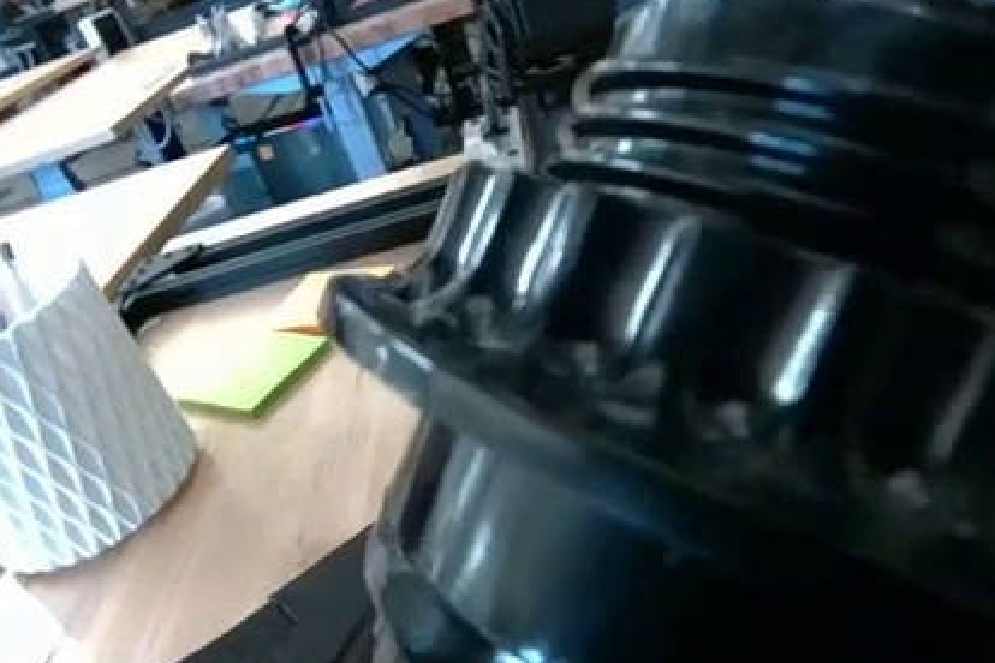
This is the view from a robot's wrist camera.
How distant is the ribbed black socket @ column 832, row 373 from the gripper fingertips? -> Straight-line range from the fingertips to the ribbed black socket @ column 832, row 373: 58 mm.
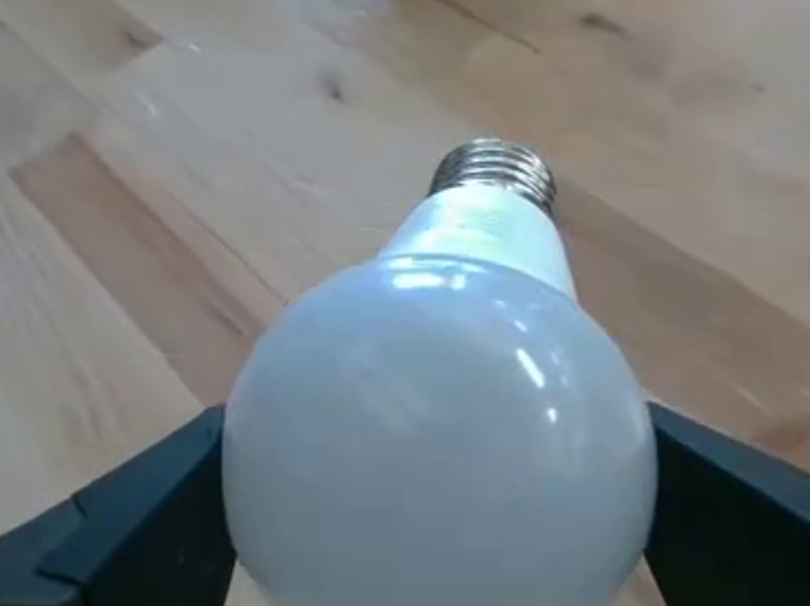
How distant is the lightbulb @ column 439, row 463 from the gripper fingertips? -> Straight-line range from the fingertips to the lightbulb @ column 439, row 463: 31 mm.
